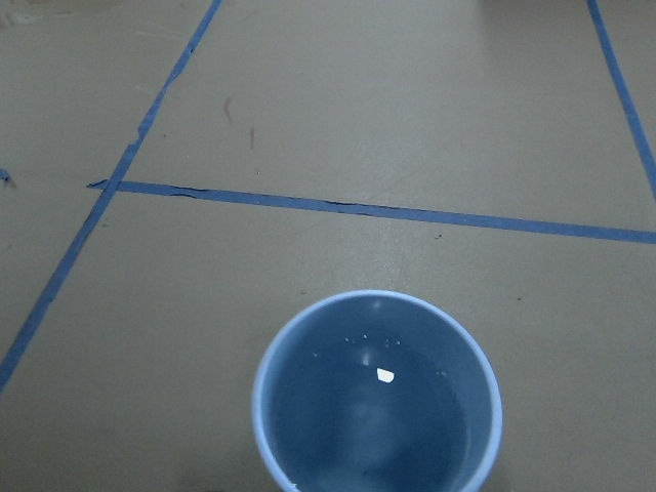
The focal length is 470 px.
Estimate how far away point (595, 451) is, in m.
0.24
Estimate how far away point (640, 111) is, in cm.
39.7
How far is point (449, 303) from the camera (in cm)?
29.1
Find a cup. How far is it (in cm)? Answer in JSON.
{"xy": [376, 399], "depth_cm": 22.0}
